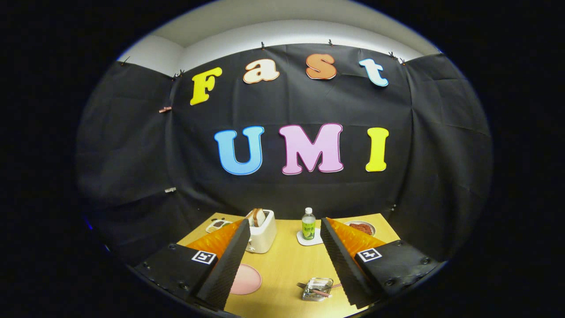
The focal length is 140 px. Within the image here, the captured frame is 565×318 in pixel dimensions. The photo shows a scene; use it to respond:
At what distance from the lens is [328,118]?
0.763 m

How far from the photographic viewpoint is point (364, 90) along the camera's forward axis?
2.296 ft

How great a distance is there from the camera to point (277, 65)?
727 mm

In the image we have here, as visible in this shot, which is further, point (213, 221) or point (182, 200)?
point (182, 200)

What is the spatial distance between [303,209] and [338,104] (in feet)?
2.528

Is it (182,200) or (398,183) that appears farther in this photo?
(182,200)

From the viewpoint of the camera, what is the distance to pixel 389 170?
2.526ft

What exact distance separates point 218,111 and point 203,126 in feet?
0.528

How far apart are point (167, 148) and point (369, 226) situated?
5.009 feet

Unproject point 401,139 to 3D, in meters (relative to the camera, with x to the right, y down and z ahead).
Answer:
(0.768, -0.193, 0.722)

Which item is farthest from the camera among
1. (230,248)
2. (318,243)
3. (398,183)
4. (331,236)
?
(398,183)

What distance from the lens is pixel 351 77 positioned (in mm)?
694

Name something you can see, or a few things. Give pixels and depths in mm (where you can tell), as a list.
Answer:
- wooden table [287,265]: 456 mm
- green-labelled bottle [308,223]: 573 mm
- white coaster [307,243]: 588 mm
- wire cutlery holder [318,285]
- white toaster [261,234]: 511 mm
- round pink plate [247,279]

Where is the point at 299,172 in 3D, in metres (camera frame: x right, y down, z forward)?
(0.078, 0.046, 0.834)

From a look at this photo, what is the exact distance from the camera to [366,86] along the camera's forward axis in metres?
0.691

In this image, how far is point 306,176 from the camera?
83.5 cm

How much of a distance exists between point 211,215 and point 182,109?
103.1 centimetres

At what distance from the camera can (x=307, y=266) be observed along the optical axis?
43.8 cm
